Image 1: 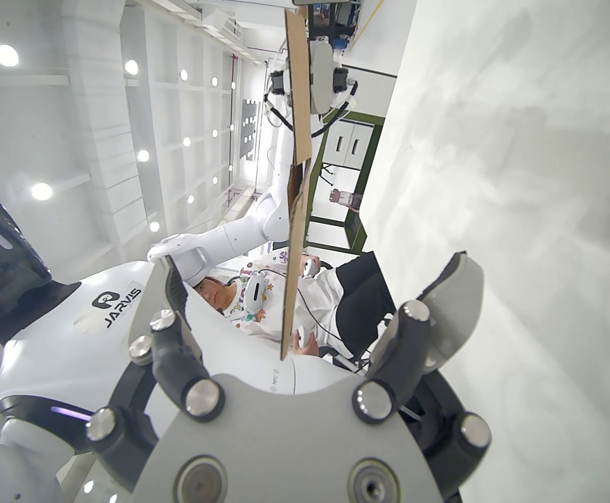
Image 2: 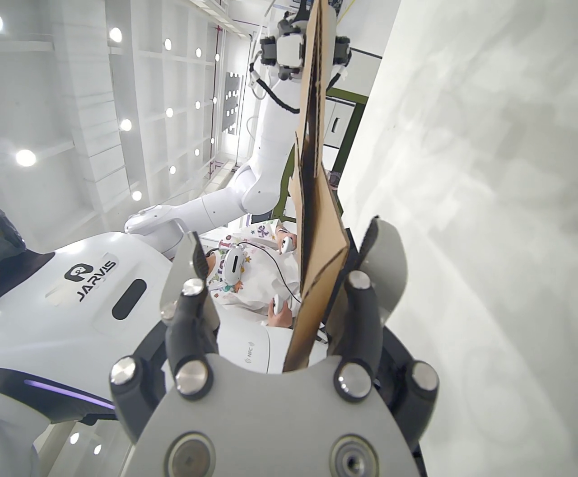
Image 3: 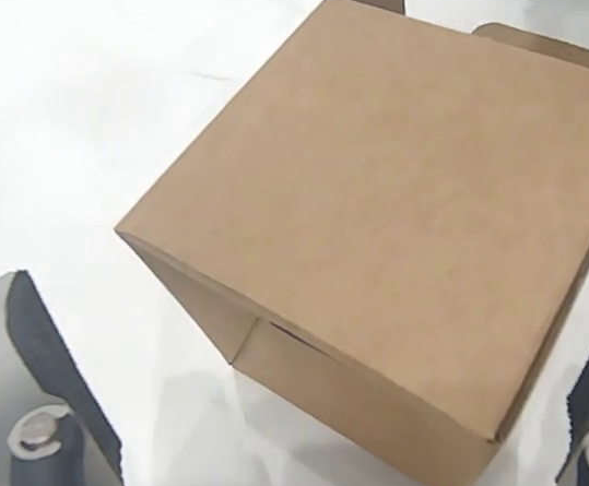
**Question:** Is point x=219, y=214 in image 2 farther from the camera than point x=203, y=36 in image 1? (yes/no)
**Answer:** No.

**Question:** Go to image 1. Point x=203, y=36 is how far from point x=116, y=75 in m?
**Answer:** Roughly 2.63 m.

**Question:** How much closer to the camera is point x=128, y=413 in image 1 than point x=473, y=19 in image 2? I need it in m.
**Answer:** 0.17 m.

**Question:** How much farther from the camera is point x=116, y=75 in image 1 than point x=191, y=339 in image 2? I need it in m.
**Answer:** 3.66 m.

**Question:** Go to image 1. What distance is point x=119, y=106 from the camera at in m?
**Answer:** Roughly 3.89 m.

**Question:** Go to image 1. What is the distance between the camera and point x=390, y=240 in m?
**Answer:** Roughly 0.48 m.

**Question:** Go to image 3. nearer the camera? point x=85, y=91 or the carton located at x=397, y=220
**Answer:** The carton located at x=397, y=220.

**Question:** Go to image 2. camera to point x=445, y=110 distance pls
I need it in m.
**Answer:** Roughly 0.27 m.

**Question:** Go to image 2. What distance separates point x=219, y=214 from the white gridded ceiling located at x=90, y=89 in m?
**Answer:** Roughly 5.01 m.

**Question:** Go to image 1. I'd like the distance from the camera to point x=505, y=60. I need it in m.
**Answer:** Roughly 0.22 m.

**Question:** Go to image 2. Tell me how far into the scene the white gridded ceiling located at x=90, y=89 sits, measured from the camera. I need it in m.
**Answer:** Roughly 3.48 m.

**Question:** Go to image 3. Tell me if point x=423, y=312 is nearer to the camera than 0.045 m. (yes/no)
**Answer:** No.

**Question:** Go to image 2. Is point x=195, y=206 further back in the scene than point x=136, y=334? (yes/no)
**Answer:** Yes.

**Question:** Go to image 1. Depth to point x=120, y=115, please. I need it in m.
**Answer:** Roughly 3.95 m.

